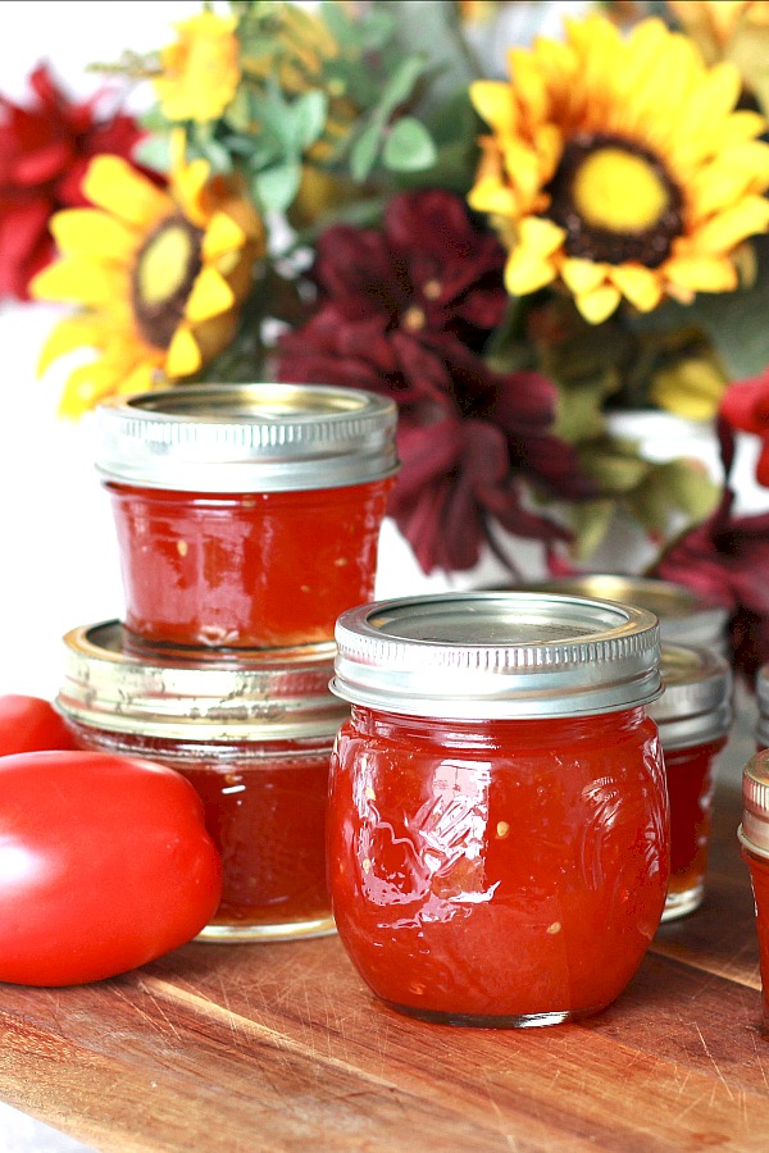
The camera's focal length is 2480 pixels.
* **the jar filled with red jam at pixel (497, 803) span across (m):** 0.07
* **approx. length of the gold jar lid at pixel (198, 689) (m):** 0.07
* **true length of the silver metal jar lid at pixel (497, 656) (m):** 0.07
